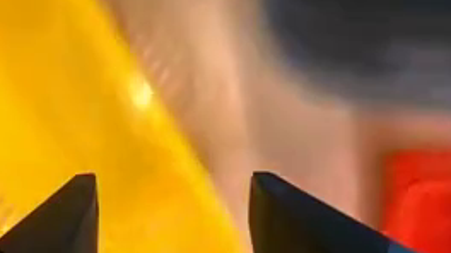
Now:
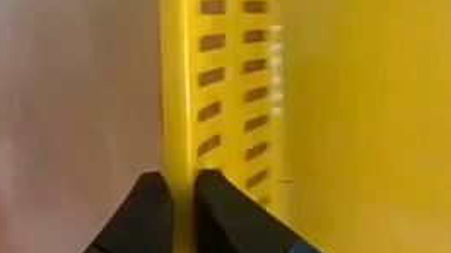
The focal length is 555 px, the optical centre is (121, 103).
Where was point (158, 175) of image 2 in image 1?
on the gripper
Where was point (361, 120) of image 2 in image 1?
[90, 115]
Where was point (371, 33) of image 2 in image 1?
[88, 67]
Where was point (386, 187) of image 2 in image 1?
[109, 152]
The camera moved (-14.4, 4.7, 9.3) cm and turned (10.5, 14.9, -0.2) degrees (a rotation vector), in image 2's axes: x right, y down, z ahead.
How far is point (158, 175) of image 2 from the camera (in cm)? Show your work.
Same point in image 1: it moves with the camera, so can't triangulate
Depth ≈ 10.3 cm
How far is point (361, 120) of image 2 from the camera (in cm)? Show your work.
Same point in image 1: (90, 115)
Lens distortion: small
Without the rotation = (90, 115) rotated by (-10.5, -14.9, 0.2) degrees = (-63, 222)
Parallax in x = -63 - 361 = -424 px
Pixels from centre = -63 - 121 = -184 px
Depth = (focal length * move right - pixels from centre * move ahead) / parallax = (555 * (-14.4) - (-184) * 9.3) / (-424) = (-7992 - (-1711.2)) / (-424) = -6280.8 / (-424) = 14.8 cm
